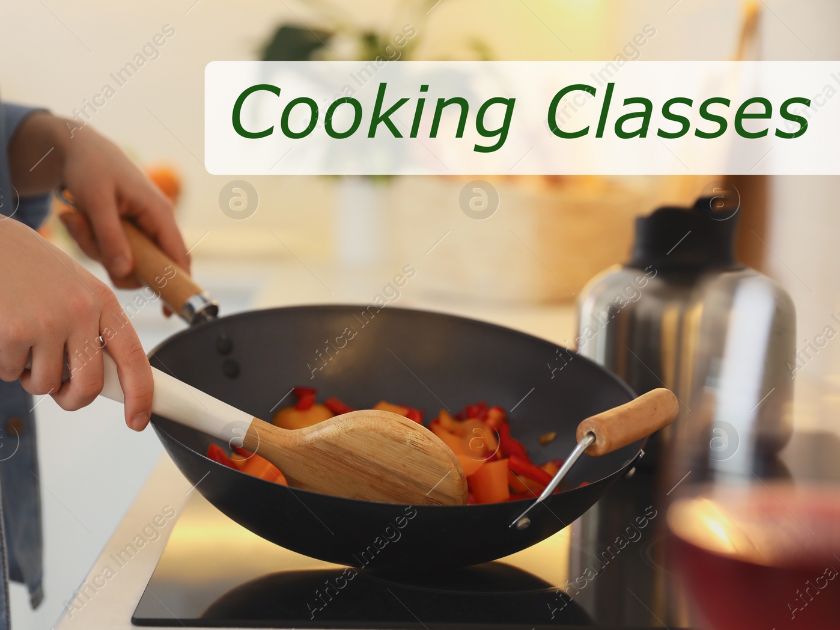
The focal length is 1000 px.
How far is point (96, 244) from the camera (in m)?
0.728
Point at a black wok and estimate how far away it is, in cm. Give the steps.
Pixel: (405, 379)
Endpoints: (155, 418), (639, 452)
Size in the image = √((639 - 155)² + (452 - 418)²) = 485 px
Physical size ≈ 32.9 cm
Depth = focal length × physical size / size in the image = 1000 × 32.9 / 485 = 67.8 cm
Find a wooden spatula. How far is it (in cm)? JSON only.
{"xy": [310, 449], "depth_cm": 56.4}
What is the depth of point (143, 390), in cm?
52.7
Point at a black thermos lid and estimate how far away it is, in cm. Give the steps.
Pixel: (686, 237)
Endpoints: (633, 246), (735, 228)
Size in the image = √((735 - 633)² + (246 - 228)²) = 104 px
Physical size ≈ 7.3 cm
Depth = focal length × physical size / size in the image = 1000 × 7.3 / 104 = 70.2 cm
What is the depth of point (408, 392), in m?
0.712
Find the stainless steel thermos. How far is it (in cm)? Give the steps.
Pixel: (698, 333)
Endpoints: (638, 219), (759, 454)
Size in the image = √((759 - 638)² + (454 - 219)²) = 264 px
Physical size ≈ 18.2 cm
Depth = focal length × physical size / size in the image = 1000 × 18.2 / 264 = 68.9 cm
